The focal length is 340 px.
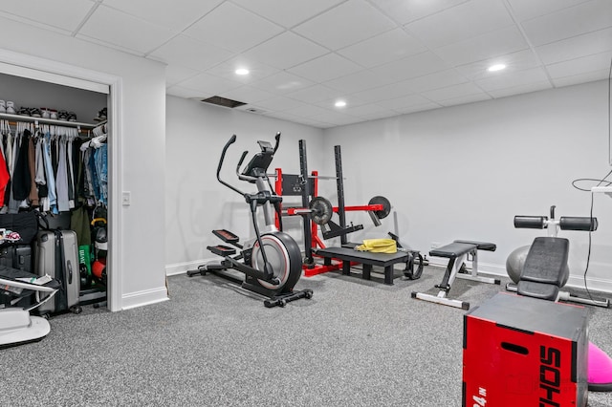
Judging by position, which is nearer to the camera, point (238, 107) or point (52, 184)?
point (52, 184)

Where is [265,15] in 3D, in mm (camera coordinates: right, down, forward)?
(-311, -1440, 2623)

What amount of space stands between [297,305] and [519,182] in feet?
11.8

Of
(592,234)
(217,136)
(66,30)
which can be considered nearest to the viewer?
(66,30)

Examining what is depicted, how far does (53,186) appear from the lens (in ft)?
11.3

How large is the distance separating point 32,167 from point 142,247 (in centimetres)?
131

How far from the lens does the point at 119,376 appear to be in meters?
2.13

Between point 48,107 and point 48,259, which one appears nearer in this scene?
point 48,259

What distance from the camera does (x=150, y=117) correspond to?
137 inches

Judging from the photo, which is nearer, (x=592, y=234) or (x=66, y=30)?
(x=66, y=30)

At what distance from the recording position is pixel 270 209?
4.14 metres

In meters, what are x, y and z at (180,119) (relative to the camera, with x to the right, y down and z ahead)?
(-1.82, -1.21, 4.95)

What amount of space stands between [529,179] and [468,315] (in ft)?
13.2

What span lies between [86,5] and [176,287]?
9.88ft

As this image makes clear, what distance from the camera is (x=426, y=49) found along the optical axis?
3232mm

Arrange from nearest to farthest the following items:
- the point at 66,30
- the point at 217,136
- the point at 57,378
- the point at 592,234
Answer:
the point at 57,378
the point at 66,30
the point at 592,234
the point at 217,136

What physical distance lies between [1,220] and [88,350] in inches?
64.6

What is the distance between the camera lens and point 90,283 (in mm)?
3736

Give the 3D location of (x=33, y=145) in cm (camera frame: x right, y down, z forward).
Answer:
(-270, -58, 340)

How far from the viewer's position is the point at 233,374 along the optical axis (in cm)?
216

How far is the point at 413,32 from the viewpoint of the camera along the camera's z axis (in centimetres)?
288

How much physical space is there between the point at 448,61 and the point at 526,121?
2001 millimetres

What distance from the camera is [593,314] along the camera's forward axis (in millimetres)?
3277
